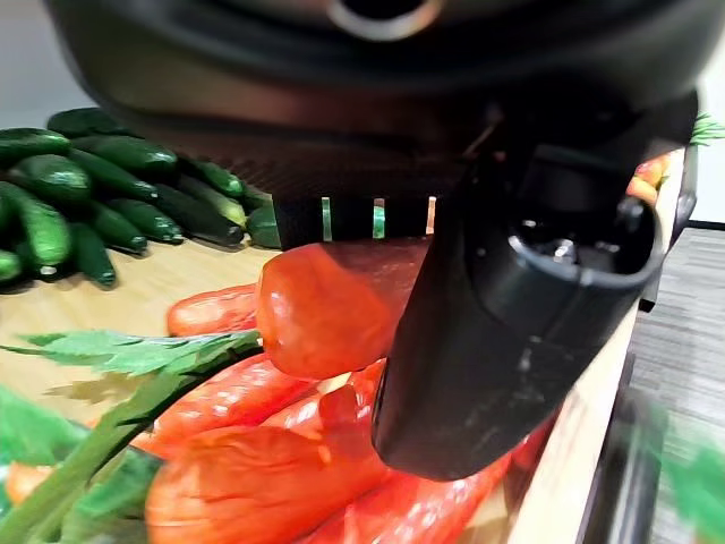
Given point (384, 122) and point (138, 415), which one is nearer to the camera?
point (384, 122)

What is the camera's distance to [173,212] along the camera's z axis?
1.192ft

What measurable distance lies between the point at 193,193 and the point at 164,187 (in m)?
0.028

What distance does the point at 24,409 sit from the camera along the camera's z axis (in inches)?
5.96

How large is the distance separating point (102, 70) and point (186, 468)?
105 mm

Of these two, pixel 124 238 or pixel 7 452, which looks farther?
pixel 124 238

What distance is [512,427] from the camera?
65 millimetres

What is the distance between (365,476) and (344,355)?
2.04 inches

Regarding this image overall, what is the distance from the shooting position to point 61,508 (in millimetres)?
110

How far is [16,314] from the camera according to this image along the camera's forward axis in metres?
0.253

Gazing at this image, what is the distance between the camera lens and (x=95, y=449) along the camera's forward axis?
0.118 metres

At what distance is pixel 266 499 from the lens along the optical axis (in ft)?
0.344

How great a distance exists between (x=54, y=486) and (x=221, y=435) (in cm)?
5.3

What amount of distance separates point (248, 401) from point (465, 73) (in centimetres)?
13.9

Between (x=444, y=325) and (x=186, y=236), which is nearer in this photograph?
(x=444, y=325)

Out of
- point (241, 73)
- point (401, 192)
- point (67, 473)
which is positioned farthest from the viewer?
point (67, 473)

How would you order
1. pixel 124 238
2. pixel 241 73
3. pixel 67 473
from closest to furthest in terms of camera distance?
pixel 241 73 → pixel 67 473 → pixel 124 238

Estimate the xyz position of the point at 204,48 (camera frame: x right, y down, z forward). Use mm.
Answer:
(-21, -28, 41)

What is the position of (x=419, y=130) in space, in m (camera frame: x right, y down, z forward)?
(0.006, -0.023, 0.051)

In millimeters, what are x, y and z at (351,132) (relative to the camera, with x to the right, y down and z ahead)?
(-4, -23, 52)

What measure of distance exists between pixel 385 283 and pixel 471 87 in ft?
0.173

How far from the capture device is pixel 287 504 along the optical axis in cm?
10.5

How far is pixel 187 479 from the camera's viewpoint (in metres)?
0.103
